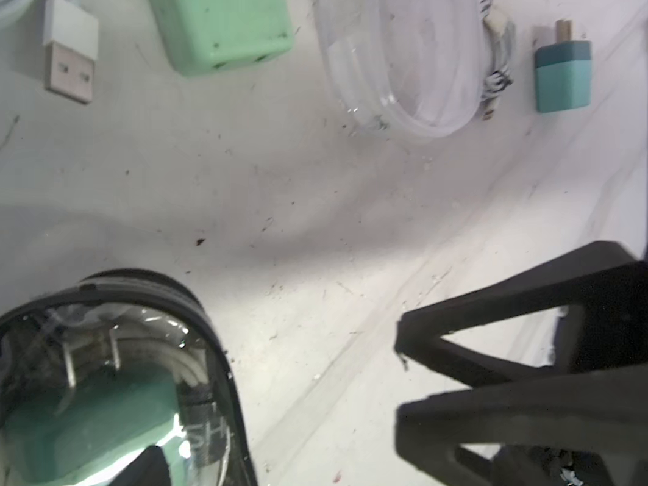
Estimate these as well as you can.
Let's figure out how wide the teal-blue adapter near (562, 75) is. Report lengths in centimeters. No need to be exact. The true width of the teal-blue adapter near (562, 75) is 4 cm.
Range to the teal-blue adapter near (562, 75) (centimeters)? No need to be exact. Looking through the camera, the teal-blue adapter near (562, 75) is about 30 cm away.
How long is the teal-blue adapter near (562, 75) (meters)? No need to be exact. A ruler laid along the teal-blue adapter near (562, 75) would read about 0.06 m.
